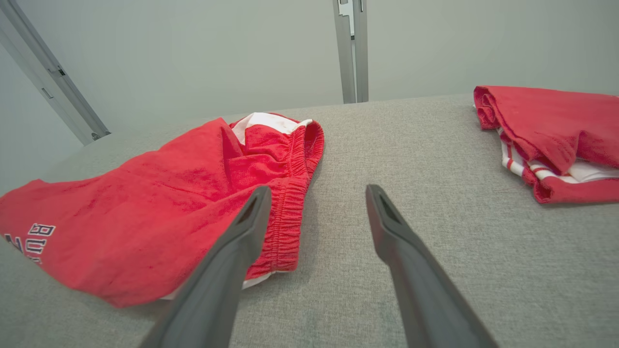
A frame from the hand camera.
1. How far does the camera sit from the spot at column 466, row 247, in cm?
17 cm
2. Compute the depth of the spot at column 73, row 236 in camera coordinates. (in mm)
183 mm
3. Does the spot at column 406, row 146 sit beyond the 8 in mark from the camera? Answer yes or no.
Yes
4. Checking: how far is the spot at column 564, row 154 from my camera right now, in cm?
18 cm
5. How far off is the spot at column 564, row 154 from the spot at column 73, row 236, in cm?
40 cm
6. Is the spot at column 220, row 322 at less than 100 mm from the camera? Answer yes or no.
Yes
